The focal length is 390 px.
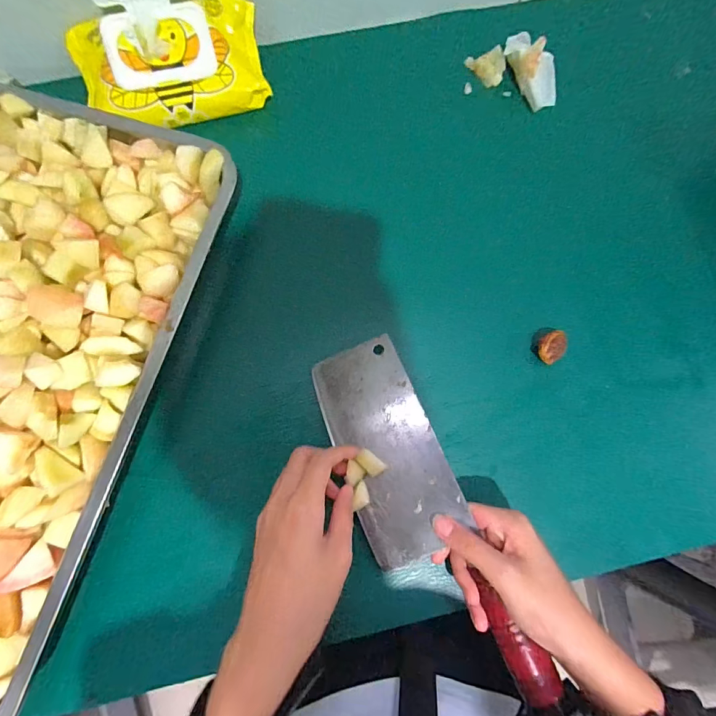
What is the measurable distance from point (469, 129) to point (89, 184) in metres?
0.390

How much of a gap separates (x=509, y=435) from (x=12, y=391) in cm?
40.5

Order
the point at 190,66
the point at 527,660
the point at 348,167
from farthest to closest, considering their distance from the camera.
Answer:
1. the point at 348,167
2. the point at 190,66
3. the point at 527,660

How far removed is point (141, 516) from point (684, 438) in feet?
1.614

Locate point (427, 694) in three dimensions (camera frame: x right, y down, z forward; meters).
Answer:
(0.059, 0.288, 0.336)

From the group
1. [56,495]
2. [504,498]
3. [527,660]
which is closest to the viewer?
[527,660]

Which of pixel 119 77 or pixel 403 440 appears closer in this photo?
pixel 403 440

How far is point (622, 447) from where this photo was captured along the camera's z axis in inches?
14.03

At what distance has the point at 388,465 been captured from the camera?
323mm

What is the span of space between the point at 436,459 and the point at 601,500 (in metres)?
0.159

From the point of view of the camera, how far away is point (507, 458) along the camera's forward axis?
357mm

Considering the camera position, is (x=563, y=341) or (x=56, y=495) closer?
(x=56, y=495)

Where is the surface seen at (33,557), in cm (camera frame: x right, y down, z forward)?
(-24.1, 14.8, 29.1)

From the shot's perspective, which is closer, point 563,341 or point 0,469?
point 0,469

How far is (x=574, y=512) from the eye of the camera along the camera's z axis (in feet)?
1.125

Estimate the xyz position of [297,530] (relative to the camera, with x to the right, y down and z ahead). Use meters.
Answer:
(-0.037, 0.108, 0.244)

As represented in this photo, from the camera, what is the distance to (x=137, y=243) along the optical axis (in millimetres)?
333

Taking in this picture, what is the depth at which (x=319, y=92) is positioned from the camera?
0.431 meters

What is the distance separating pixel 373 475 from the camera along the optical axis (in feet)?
1.051

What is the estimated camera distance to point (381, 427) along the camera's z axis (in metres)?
0.333

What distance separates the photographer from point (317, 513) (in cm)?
25.7

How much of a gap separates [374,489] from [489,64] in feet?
1.489

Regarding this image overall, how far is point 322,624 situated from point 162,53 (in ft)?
1.648
